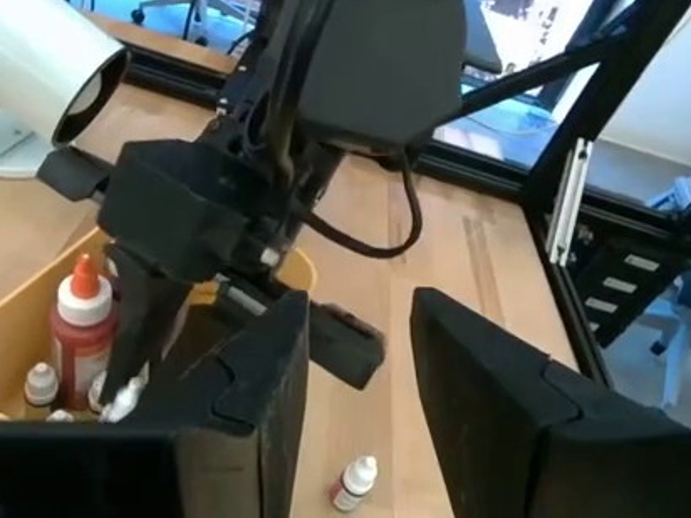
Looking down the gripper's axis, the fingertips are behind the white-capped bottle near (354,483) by 6.0 in.
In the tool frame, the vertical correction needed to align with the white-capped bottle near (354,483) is 7.9 in down.
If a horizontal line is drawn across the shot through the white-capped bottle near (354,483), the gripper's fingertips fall above it.
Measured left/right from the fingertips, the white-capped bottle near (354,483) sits 0.8 in right.
